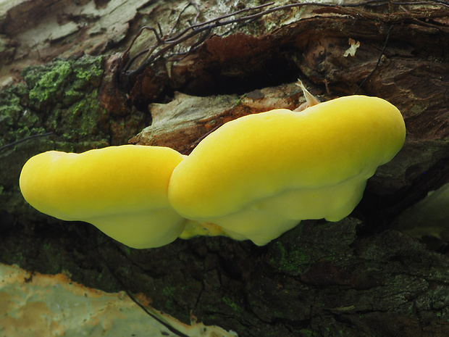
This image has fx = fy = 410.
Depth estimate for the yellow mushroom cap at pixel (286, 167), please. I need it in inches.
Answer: About 6.2 in.
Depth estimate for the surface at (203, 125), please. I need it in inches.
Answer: About 8.9 in.
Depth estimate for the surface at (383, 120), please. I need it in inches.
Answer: About 6.4 in.
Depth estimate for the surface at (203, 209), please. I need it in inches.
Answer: About 6.6 in.
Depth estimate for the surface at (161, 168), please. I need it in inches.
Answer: About 7.0 in.
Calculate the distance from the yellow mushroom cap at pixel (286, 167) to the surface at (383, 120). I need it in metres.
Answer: That's roughly 0.043 m.
